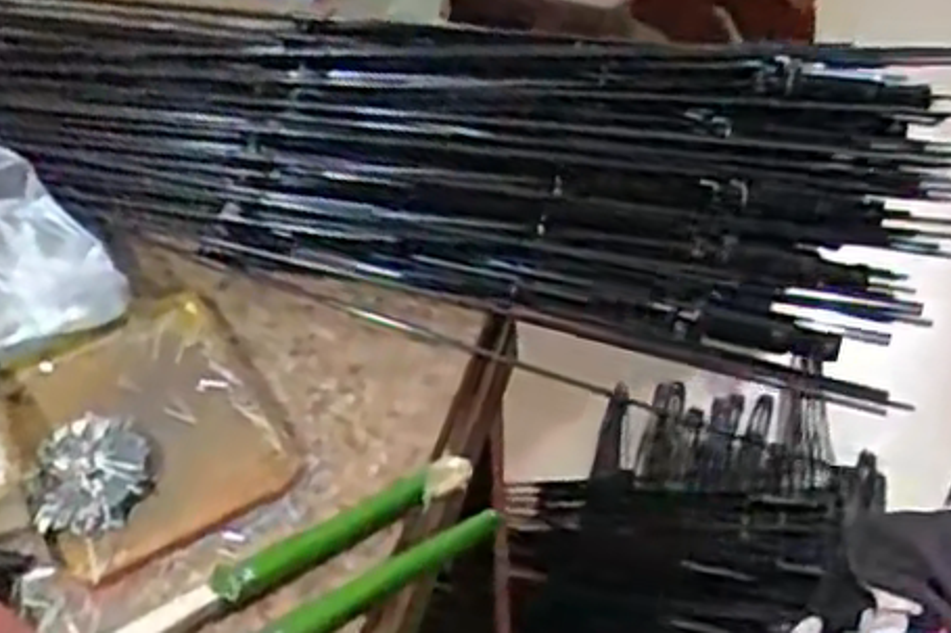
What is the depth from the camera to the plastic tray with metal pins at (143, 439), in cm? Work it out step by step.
Opposite edges: (33, 525), (276, 398)
True span parallel to the image plane: about 11.5 cm
Span in pixels = sqrt((276 - 33)^2 + (525 - 398)^2) = 274 px
Focal length: about 1230 px
Distance from the camera = focal length * true span / span in pixels = 1230 * 11.5 / 274 = 51.6 cm
